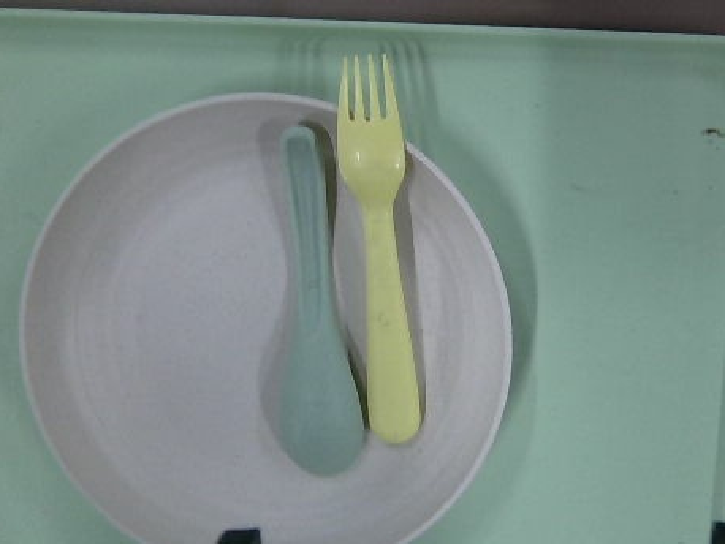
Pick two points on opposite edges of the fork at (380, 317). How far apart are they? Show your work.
True span ~ 14.1 cm
Edge pixels: (368, 107), (388, 442)
Span in the image = sqrt((388 - 368)**2 + (442 - 107)**2) = 336 px
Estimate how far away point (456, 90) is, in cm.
30.7
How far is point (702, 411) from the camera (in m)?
0.325
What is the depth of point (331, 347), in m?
0.312
